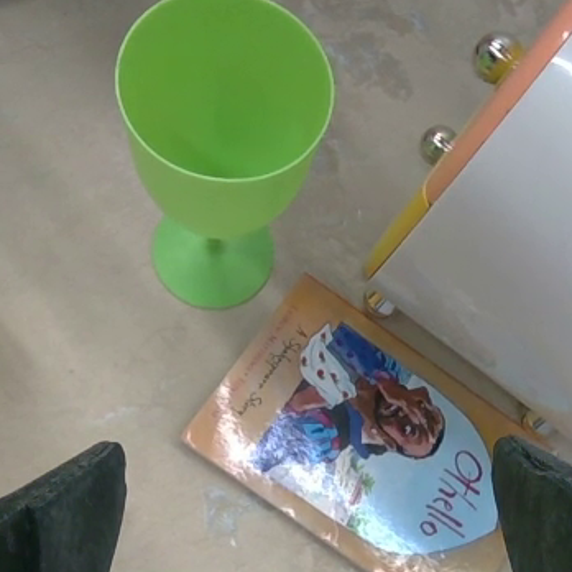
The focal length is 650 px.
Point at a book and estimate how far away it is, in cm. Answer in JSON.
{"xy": [331, 419], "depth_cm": 38.7}
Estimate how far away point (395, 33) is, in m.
0.458
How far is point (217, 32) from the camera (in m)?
0.265
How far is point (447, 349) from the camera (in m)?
0.412
